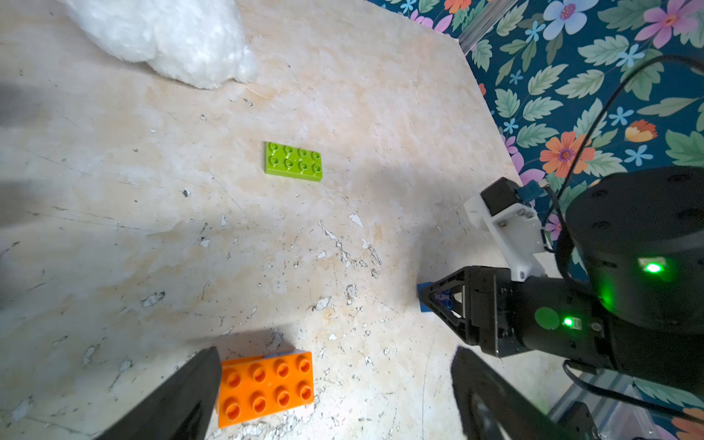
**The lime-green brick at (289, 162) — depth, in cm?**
The depth is 26.6 centimeters.

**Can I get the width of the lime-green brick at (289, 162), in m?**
Just about 0.033 meters.

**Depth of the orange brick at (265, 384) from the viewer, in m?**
Maybe 0.169 meters.

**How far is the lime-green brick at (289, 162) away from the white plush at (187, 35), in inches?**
Roughly 4.9 inches in a straight line.

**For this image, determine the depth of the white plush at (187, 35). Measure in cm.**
It's roughly 18.9 centimeters from the lens.

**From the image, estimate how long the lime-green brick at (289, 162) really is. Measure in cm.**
My estimate is 6.1 centimeters.

